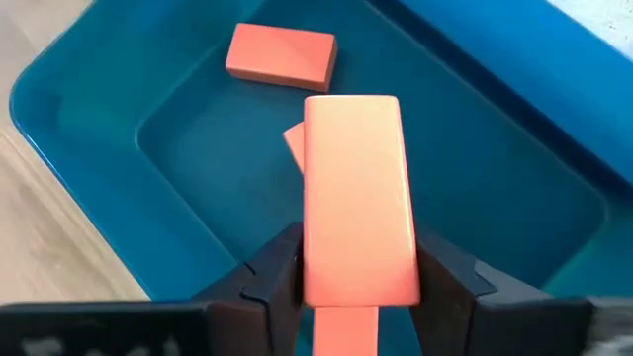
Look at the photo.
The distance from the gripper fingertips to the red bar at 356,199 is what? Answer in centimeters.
2.6 cm
